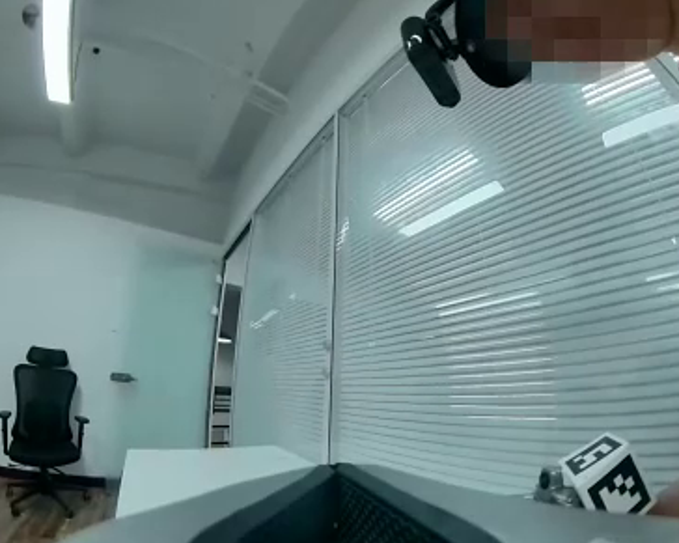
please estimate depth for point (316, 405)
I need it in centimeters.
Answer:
~93.0 centimeters
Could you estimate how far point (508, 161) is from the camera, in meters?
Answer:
~0.649 meters
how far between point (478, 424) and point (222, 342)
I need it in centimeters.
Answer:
~262.1 centimeters
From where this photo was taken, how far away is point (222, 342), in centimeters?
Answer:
~263.4 centimeters
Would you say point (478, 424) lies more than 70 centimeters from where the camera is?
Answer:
No
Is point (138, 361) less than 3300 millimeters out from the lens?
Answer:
Yes
